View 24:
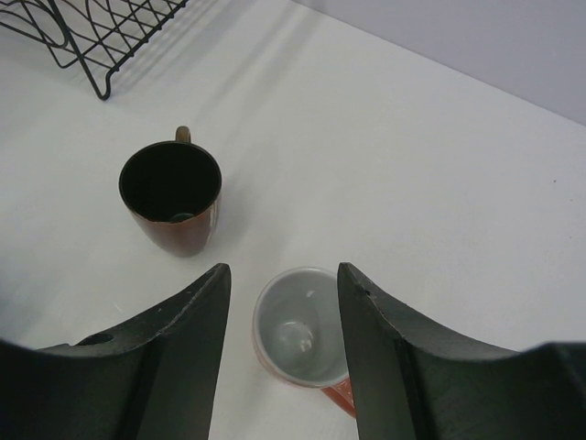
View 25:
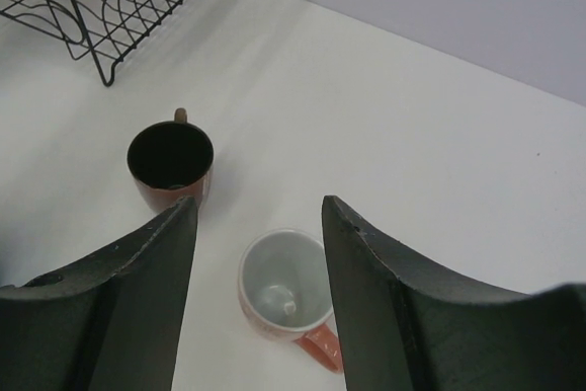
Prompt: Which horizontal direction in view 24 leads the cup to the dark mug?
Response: left

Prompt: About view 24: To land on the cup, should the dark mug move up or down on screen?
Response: down

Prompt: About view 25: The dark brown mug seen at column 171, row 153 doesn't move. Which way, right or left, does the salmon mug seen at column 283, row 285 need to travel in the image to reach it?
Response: left

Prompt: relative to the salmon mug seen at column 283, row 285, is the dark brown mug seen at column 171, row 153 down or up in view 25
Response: up

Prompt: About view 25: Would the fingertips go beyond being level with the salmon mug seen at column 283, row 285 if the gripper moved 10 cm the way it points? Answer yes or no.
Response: yes

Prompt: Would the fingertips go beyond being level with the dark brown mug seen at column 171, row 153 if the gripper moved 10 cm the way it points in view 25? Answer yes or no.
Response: no

